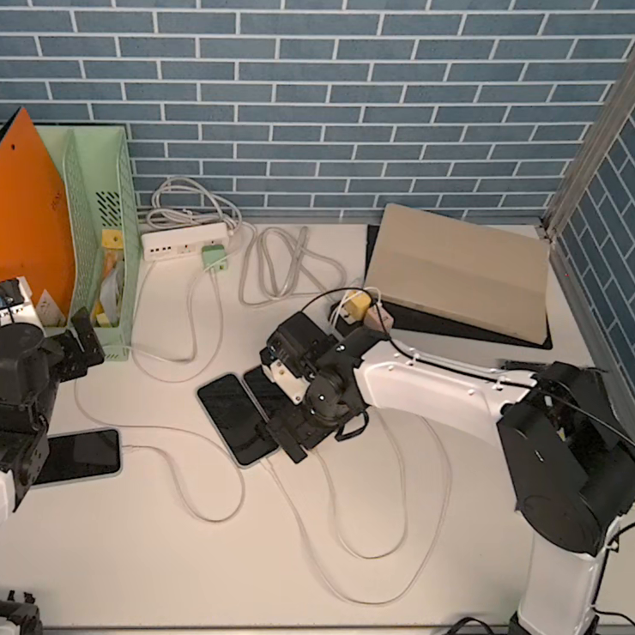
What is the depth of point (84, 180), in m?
1.07
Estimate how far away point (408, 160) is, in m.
1.16
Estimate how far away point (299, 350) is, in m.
0.76
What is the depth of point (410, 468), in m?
0.92
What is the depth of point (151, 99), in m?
1.06
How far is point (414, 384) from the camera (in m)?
0.60
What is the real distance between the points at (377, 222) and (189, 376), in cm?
49.0
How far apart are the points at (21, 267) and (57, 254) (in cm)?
12.3
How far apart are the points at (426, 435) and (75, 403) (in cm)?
54.2
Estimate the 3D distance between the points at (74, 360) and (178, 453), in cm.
25.9
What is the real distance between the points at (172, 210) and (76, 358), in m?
0.51
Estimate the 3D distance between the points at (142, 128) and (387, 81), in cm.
42.1
